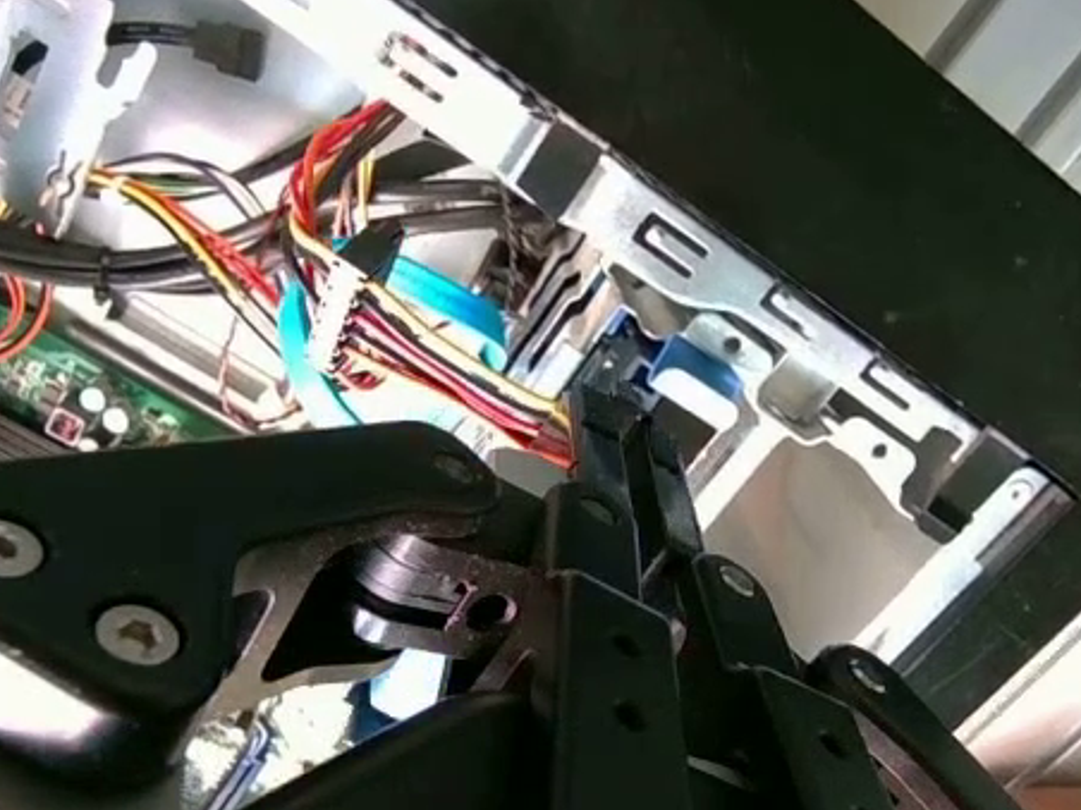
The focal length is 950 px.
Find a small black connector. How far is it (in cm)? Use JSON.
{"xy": [226, 46], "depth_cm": 28.1}
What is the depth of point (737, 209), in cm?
14.3
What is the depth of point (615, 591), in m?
0.101
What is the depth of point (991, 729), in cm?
40.9
